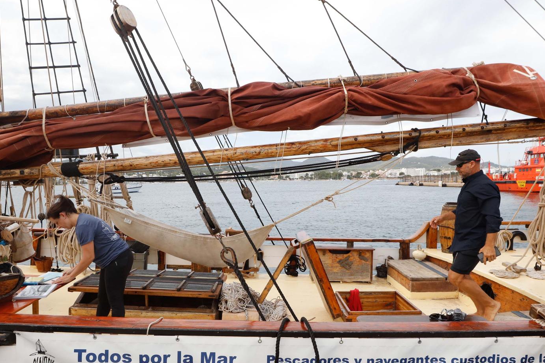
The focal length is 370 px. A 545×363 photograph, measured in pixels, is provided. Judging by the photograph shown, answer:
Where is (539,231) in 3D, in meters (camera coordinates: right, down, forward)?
(2.69, 0.52, 3.82)

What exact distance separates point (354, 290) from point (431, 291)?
102 cm

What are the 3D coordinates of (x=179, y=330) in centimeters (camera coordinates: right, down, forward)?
(-53, 84, 203)

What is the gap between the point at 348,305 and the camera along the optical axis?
3.99 meters

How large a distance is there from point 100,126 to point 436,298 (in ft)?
12.9

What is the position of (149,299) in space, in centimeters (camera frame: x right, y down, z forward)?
(-115, 111, 339)

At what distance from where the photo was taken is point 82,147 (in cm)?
306

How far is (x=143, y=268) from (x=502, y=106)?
5129 mm

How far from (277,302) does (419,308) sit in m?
1.46

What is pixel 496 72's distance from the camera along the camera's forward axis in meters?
3.12

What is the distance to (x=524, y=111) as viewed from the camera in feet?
9.83

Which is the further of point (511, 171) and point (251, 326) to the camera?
point (511, 171)

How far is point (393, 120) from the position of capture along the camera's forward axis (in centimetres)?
316

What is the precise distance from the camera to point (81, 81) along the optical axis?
987cm

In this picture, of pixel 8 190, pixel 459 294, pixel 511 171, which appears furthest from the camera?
pixel 511 171

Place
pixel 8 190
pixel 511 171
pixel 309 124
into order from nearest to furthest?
pixel 309 124 → pixel 8 190 → pixel 511 171

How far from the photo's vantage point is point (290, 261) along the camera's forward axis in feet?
16.8

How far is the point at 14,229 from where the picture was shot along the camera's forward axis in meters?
3.16

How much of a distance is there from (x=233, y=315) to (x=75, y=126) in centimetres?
208

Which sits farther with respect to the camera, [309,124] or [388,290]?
[388,290]

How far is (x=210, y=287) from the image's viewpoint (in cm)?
329

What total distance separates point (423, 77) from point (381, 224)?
933 inches

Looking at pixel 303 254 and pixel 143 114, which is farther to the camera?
pixel 303 254
